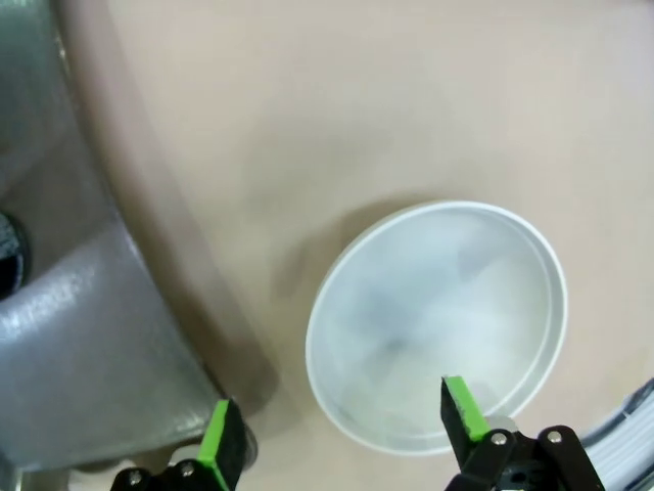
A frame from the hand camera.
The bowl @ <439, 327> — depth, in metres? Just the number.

0.182

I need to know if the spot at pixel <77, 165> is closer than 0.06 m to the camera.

no

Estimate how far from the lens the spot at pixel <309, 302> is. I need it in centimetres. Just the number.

17.8

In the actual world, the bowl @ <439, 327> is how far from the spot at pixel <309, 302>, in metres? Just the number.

0.069

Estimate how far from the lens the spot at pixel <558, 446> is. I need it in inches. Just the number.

3.0

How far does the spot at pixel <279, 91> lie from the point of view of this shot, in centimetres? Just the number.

15.5

